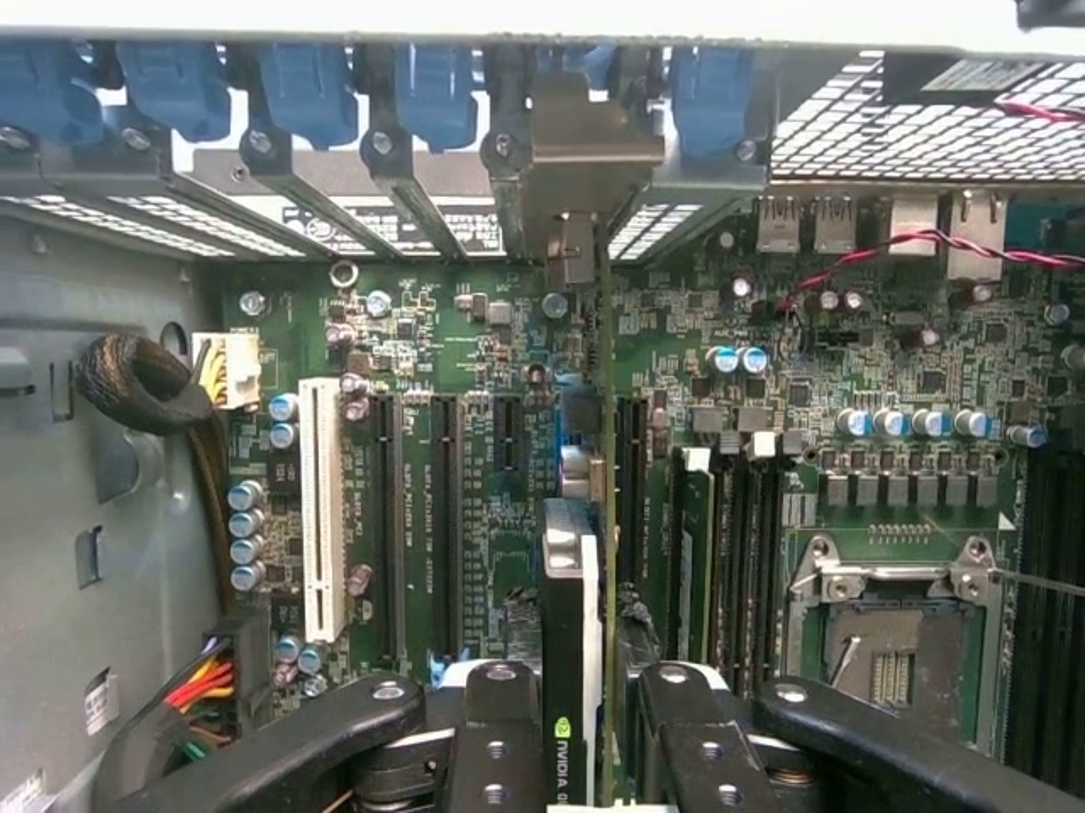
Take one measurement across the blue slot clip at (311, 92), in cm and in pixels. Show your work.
Real span ~ 1.2 cm
Edge pixels: (266, 103), (349, 84)
Apparent span = sqrt((349 - 266)**2 + (103 - 84)**2) = 85 px
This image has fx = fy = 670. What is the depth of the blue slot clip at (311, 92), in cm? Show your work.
Distance from the camera = focal length * real span / apparent span = 670 * 1.2 / 85 = 9.5 cm
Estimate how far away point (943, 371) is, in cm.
22.6
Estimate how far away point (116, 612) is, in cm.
17.8
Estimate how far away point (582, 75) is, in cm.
10.5
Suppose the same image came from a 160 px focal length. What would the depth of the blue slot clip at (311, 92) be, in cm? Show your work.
Distance from the camera = focal length * real span / apparent span = 160 * 1.2 / 85 = 2.3 cm
